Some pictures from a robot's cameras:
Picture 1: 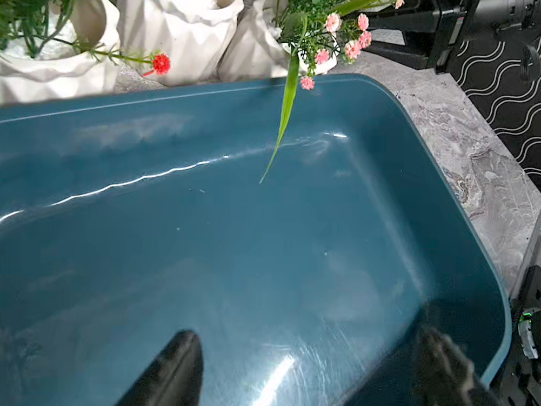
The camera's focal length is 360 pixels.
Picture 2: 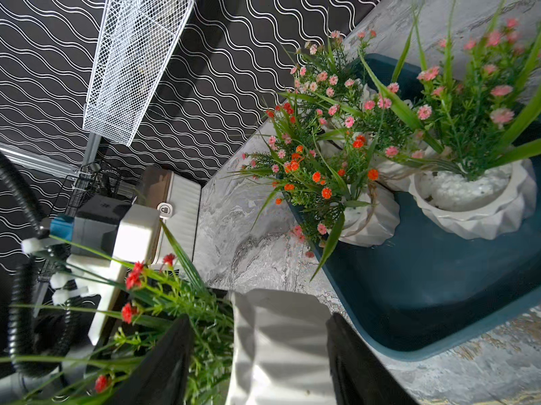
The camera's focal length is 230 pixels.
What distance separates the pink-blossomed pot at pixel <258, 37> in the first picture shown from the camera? Approx. 28.3 centimetres
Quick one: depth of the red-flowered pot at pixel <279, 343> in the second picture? Approx. 15.4 centimetres
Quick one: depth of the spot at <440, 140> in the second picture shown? Approx. 20.6 centimetres
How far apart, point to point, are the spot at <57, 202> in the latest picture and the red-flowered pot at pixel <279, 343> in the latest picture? Approx. 94.0 centimetres
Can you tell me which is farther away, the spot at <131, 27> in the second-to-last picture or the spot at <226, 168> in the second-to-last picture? The spot at <226, 168> in the second-to-last picture
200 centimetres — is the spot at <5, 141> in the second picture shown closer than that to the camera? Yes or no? Yes
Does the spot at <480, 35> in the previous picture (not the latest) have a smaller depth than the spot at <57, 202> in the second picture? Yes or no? Yes
